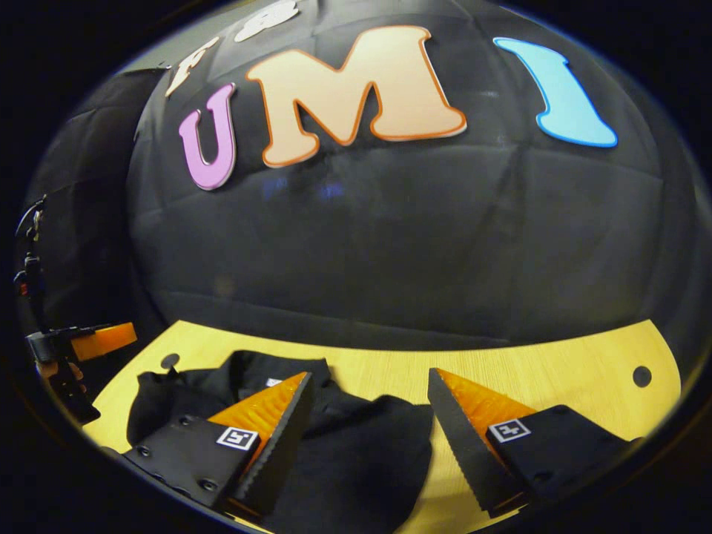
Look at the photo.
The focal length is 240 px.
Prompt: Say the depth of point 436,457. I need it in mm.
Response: roughly 151 millimeters

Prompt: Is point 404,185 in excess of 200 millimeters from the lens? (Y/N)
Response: Y

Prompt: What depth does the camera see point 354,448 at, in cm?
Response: roughly 17.9 centimeters

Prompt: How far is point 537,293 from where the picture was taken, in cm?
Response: roughly 34.0 centimeters

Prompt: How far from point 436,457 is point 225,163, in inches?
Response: roughly 26.3 inches

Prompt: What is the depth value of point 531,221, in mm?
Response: roughly 306 millimeters

